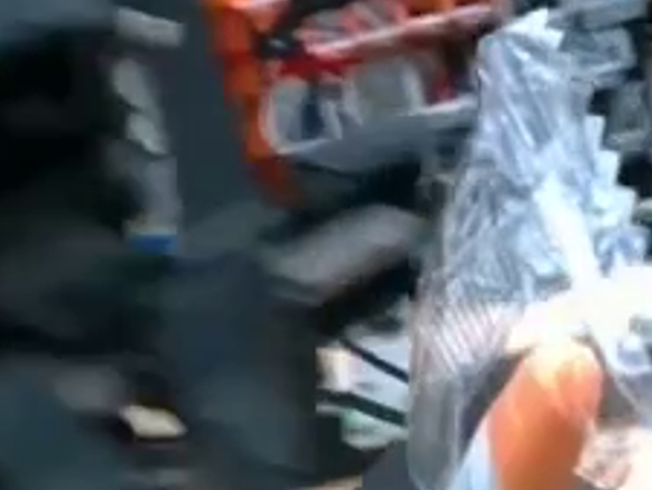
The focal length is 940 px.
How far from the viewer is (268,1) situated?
7.058 feet

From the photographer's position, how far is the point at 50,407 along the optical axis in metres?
0.158

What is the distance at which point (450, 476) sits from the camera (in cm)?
8.6

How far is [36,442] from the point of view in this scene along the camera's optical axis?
15.3 cm

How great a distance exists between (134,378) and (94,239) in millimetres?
28

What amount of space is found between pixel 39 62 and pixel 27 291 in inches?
1.67

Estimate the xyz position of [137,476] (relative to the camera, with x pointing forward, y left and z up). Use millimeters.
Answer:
(158, 32, -39)

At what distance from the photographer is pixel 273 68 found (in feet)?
7.288

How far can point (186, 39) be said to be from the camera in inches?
20.44

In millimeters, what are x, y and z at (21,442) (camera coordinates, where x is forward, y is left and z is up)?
(153, 50, -32)

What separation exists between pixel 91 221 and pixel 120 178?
1.1cm

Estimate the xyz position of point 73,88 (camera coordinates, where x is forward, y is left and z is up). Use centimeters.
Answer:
(16.7, 4.4, 2.7)

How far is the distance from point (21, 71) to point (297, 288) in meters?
0.076

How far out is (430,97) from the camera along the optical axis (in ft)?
7.018

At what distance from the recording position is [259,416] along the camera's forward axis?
0.164 m

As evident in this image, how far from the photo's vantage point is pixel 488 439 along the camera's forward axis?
3.28 inches
